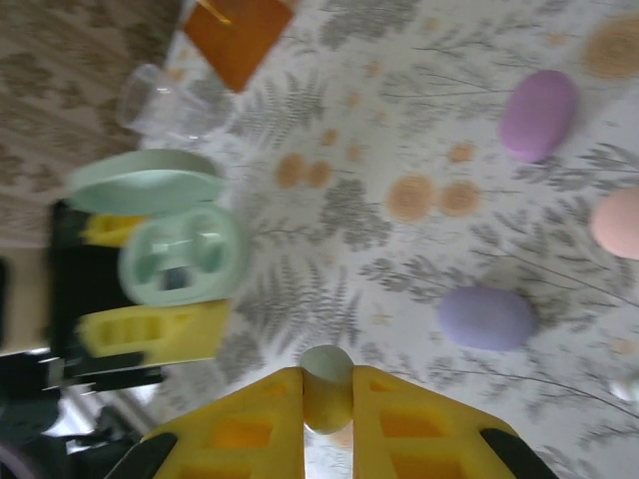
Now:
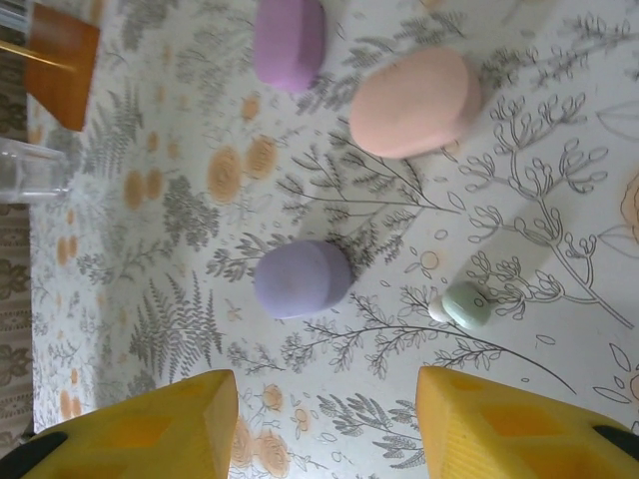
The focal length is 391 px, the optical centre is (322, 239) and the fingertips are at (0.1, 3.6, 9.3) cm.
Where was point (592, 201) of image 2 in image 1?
out of view
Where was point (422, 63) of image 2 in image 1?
out of view
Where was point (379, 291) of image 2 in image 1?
[555, 352]
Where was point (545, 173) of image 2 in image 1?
out of view
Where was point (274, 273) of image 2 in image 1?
[470, 309]
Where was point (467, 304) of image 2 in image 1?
out of view
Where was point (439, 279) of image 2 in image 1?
[623, 363]
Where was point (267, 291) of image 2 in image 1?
[458, 322]
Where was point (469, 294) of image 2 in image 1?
out of view
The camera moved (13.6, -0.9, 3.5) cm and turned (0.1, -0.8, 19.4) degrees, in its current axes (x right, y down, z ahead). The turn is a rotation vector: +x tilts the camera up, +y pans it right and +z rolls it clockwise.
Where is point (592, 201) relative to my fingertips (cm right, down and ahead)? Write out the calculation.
Match in image 1: out of view, so can't triangulate
Estimated depth ≈ 14.7 cm
Right of the camera ≈ 10.3 cm
Down from the camera ≈ -1.5 cm
Offset = (right, down, depth) - fingertips = (10.3, -1.5, 14.7) - (0.1, 3.6, 9.3) = (10.2, -5.1, 5.4) cm
Between the fingers? no
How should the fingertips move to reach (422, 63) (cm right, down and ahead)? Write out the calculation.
Match in image 1: out of view, so can't triangulate
Estimated depth ≈ 16.4 cm
Right of the camera = (x - centre x) · depth / focal length = (422 - 322) · 16.4 / 391 = 4.2 cm
Down from the camera = (y - centre y) · depth / focal length = (63 - 239) · 16.4 / 391 = -7.4 cm
Offset = (right, down, depth) - fingertips = (4.2, -7.4, 16.4) - (0.1, 3.6, 9.3) = (4.1, -11.0, 7.1) cm
Between the fingers? no
